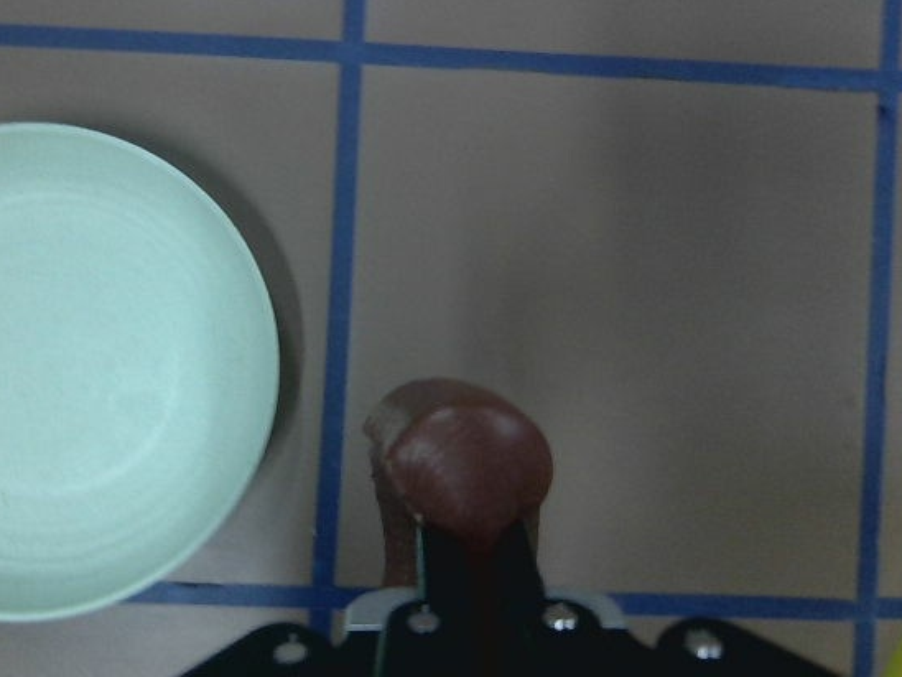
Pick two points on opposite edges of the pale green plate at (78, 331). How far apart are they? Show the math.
True span ≈ 19.3 cm
Opposite edges: (78, 129), (78, 611)
Span in pixels = 611 - 129 = 482 px
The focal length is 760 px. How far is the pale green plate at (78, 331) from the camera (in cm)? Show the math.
Distance = focal length × true span / span in pixels = 760 × 19.3 / 482 = 30.4 cm
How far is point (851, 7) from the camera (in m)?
0.348
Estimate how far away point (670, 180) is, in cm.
34.2
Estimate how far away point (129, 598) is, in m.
0.327
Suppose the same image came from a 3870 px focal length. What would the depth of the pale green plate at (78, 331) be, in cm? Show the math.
Distance = focal length × true span / span in pixels = 3870 × 19.3 / 482 = 155.0 cm
